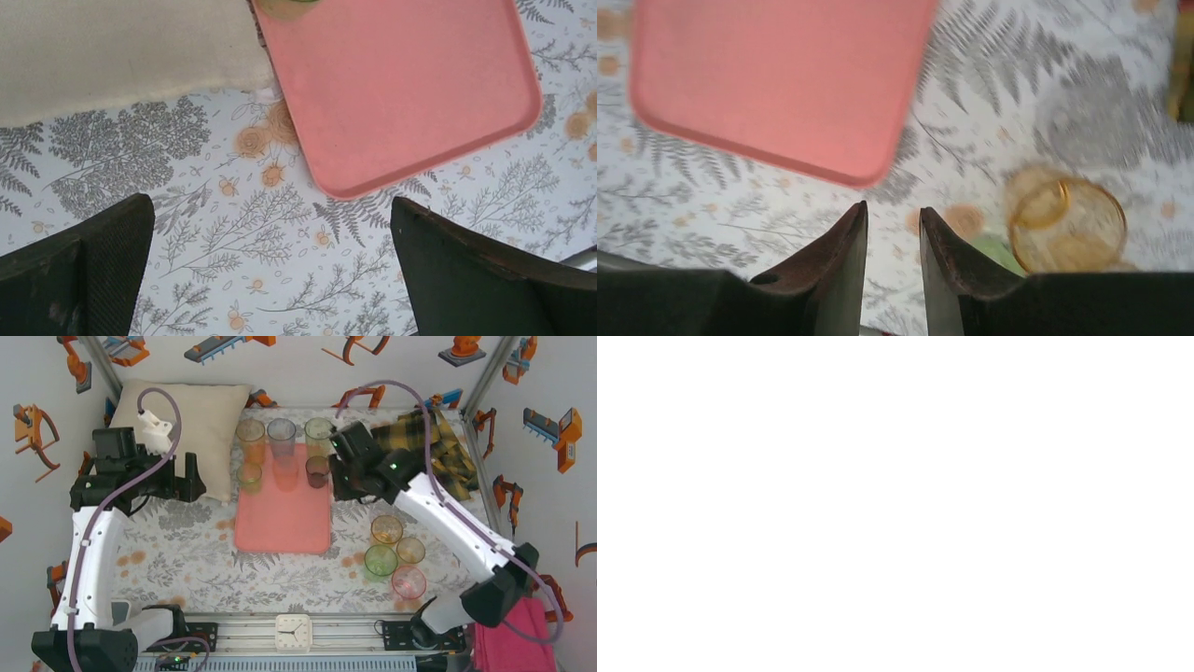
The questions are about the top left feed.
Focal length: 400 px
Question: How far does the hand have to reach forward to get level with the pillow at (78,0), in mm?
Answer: 144mm

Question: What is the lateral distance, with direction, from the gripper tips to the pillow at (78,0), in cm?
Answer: 12cm left

